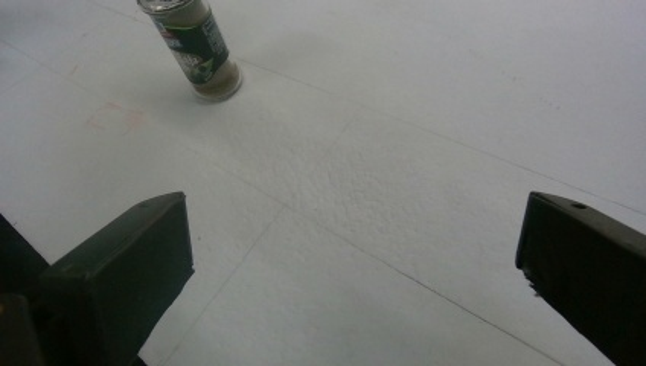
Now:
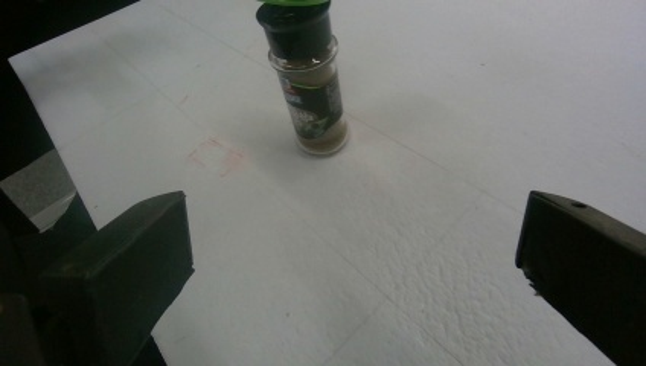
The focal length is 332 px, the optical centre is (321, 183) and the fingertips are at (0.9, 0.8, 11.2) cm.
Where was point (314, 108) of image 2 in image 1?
[196, 50]
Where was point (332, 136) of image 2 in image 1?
[223, 78]
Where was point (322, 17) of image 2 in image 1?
out of view
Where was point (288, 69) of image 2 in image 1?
[159, 11]
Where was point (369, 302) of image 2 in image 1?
[270, 213]
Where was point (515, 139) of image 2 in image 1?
[388, 58]
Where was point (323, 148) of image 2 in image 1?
[219, 92]
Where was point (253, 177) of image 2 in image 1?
[155, 130]
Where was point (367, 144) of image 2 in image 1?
[260, 82]
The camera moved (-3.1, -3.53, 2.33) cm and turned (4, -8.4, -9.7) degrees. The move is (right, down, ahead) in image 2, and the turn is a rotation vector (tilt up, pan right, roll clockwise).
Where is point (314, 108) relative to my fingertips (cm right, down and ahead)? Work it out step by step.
In image 1: (196, 50)
Lens distortion: small
Without the rotation = (196, 50) rotated by (-4, 8.4, 9.7) degrees = (272, 67)
Disparity in x = 272 − 314 = -42 px
Pixels from centre = 272 − 321 = -49 px
Depth = (focal length × move right − pixels from centre × move ahead) ÷ disparity = (332 × (-3.1) − (-49) × 2.33) ÷ (-42) = (-1029.2 − (-114.17)) ÷ (-42) = -915.03 ÷ (-42) = 21.8 cm
Right of the camera = (x − centre x) × depth ÷ focal length = (314 − 321) × 21.8 ÷ 332 = -0.5 cm
Down from the camera = (y − centre y) × depth ÷ focal length = (108 − 183) × 21.8 ÷ 332 = -4.9 cm
Offset = (right, down, depth) − fingertips = (-0.5, -4.9, 21.8) − (0.9, 0.8, 11.2) = (-1.4, -5.7, 10.6) cm
Between the fingers? no
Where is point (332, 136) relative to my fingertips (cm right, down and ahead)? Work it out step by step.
In image 1: (223, 78)
Lens distortion: small
Without the rotation = (223, 78) rotated by (-4, 8.4, 9.7) degrees = (291, 95)
Disparity in x = 291 − 332 = -41 px
Pixels from centre = 291 − 321 = -30 px
Depth = (focal length × move right − pixels from centre × move ahead) ÷ disparity = (332 × (-3.1) − (-30) × 2.33) ÷ (-41) = (-1029.2 − (-69.9)) ÷ (-41) = -959.3 ÷ (-41) = 23.4 cm
Right of the camera = (x − centre x) × depth ÷ focal length = (332 − 321) × 23.4 ÷ 332 = 0.8 cm
Down from the camera = (y − centre y) × depth ÷ focal length = (136 − 183) × 23.4 ÷ 332 = -3.3 cm
Offset = (right, down, depth) − fingertips = (0.8, -3.3, 23.4) − (0.9, 0.8, 11.2) = (-0.1, -4.1, 12.2) cm
Between the fingers? no
